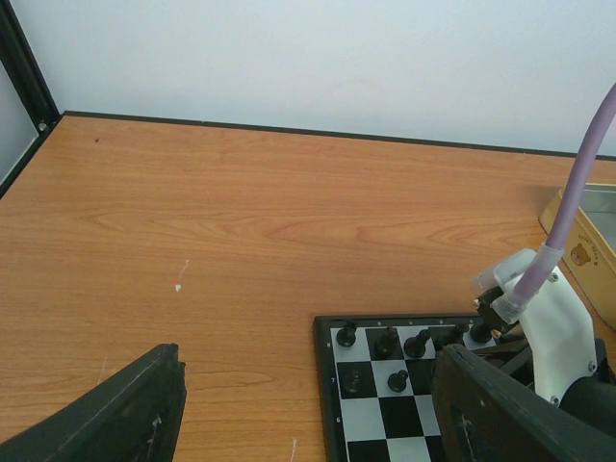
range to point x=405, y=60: 21.1 inches.
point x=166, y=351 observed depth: 3.6 inches.
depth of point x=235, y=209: 18.1 inches.
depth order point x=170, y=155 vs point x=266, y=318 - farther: Point x=170, y=155.
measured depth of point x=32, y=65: 20.7 inches.
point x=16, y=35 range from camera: 19.3 inches.
